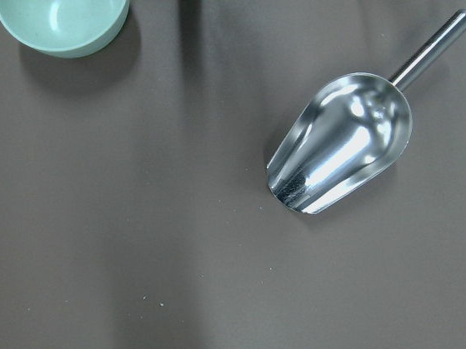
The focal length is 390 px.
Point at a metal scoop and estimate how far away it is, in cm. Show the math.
Position in the image: (352, 132)
Opposite edges: (352, 73), (403, 149)
Apparent size = √((403 − 352)² + (149 − 73)²) = 92 px
True size ≈ 8.7 cm
Depth = focal length × true size ÷ apparent size = 390 × 8.7 ÷ 92 = 36.9 cm
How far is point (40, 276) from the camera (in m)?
0.406
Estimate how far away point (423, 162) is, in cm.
39.4
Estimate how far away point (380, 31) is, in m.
0.406
